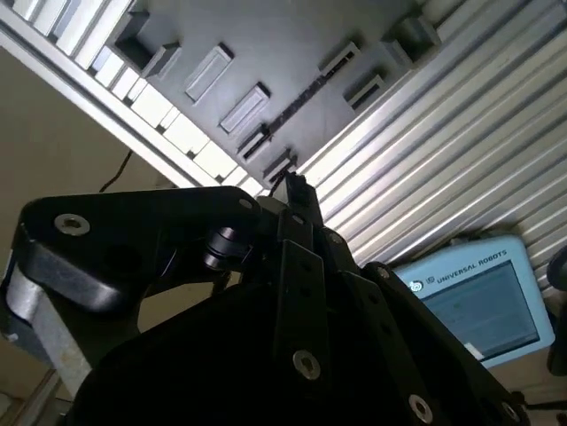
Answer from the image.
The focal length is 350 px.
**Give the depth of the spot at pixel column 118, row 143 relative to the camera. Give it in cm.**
38.6 centimeters or so.

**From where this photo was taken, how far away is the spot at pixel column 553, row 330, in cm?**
Looks like 48.2 centimeters.

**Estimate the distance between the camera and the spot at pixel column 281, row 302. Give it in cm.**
Maybe 7.6 centimeters.

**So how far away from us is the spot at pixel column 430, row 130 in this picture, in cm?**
That's 35.2 centimeters.

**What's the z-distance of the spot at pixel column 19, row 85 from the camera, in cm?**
Close to 34.2 centimeters.

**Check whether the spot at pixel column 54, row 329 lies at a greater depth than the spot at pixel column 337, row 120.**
No.

